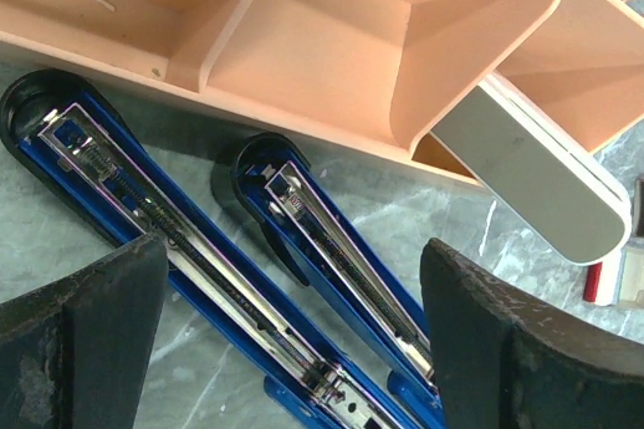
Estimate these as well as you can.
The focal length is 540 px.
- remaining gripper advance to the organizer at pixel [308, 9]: 8 cm
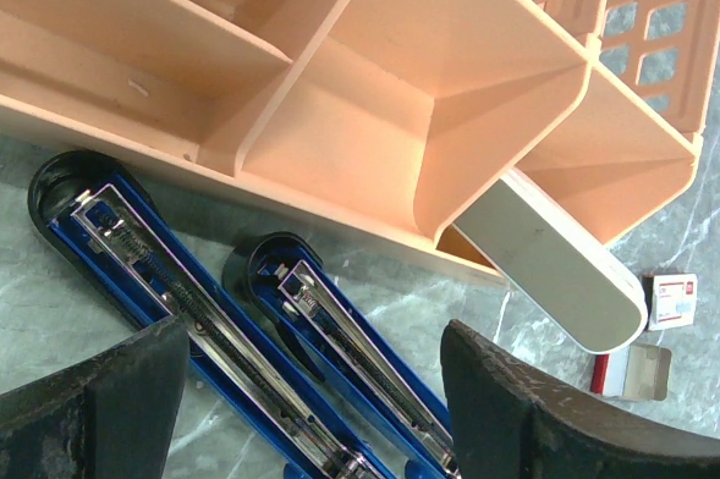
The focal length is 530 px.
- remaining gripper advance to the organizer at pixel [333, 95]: 8 cm
